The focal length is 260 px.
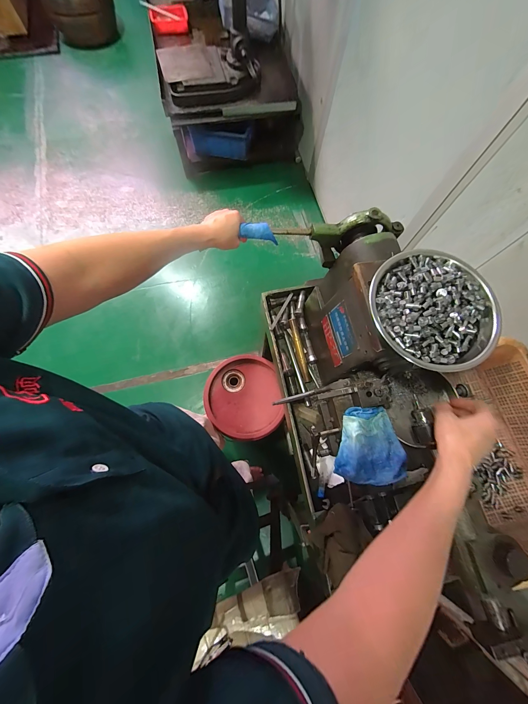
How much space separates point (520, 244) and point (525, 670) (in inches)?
35.46

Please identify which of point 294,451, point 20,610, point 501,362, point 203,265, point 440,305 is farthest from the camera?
point 203,265

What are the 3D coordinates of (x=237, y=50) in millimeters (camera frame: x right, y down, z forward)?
(-132, -1509, 1321)

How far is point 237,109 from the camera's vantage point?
137.6cm

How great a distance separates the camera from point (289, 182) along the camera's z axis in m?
1.667

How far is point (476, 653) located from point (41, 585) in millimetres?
995

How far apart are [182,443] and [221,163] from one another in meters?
1.834

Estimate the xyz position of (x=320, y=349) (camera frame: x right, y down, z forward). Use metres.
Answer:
(0.140, -0.006, 0.651)

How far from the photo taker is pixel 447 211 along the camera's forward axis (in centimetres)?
76.2

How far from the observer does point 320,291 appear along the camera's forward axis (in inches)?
23.67

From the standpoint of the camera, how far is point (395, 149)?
1.214m

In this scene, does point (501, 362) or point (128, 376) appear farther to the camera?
point (128, 376)

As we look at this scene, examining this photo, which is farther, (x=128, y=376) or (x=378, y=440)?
(x=128, y=376)

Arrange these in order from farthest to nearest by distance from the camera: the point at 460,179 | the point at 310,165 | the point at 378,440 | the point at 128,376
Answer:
the point at 310,165
the point at 128,376
the point at 460,179
the point at 378,440

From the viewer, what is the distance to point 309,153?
5.340 ft

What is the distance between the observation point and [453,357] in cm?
34.0

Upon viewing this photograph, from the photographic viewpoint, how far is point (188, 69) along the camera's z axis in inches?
54.30

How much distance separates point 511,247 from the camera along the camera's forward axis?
633 millimetres

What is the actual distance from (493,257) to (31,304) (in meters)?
0.924

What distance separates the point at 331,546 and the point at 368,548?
0.277 metres

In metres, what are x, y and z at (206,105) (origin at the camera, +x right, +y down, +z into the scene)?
(-0.304, -1.313, 1.402)

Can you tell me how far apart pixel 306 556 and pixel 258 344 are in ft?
3.012

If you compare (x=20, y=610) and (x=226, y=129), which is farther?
(x=226, y=129)
